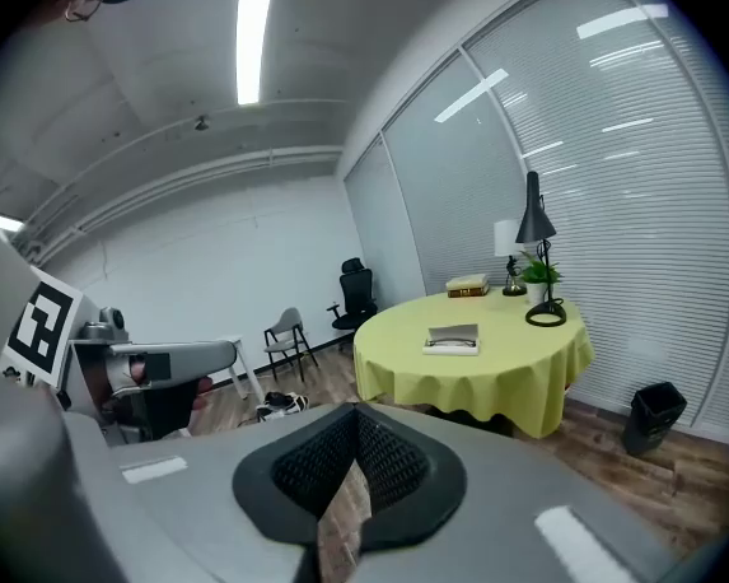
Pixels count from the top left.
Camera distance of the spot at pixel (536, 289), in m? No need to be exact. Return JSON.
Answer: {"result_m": 0.6}
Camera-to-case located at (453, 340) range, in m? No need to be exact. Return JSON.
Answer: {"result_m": 0.6}
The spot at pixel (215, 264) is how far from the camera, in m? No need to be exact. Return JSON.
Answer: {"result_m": 2.2}
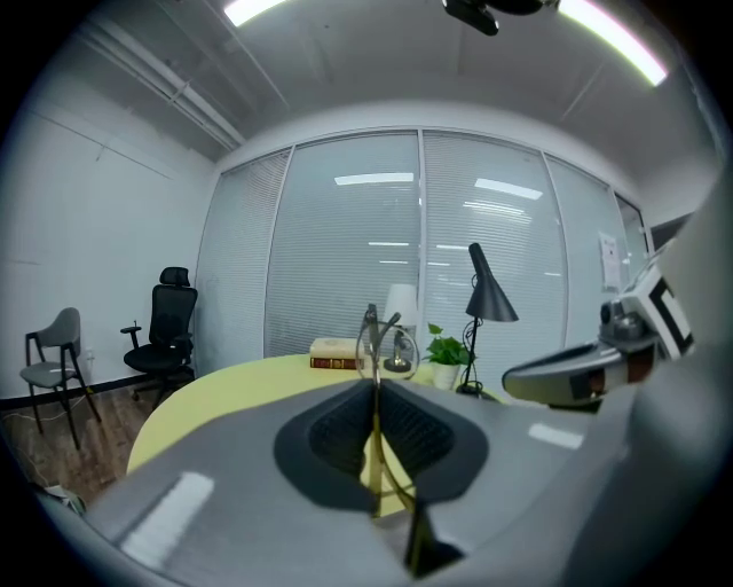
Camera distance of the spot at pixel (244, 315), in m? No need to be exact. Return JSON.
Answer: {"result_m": 1.2}
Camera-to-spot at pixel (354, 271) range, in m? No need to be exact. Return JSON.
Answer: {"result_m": 1.1}
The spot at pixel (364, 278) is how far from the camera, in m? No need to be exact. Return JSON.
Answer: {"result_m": 1.1}
